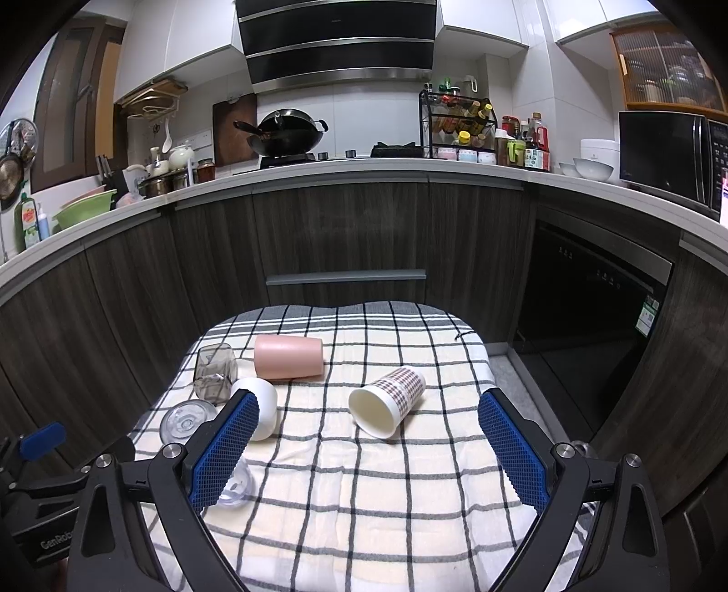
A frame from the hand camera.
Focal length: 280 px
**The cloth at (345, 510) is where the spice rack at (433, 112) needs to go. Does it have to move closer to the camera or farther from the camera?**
Closer

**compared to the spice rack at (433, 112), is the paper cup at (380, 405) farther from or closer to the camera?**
Closer

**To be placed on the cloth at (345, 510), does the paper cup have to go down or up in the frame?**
Down

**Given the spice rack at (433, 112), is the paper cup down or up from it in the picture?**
Down

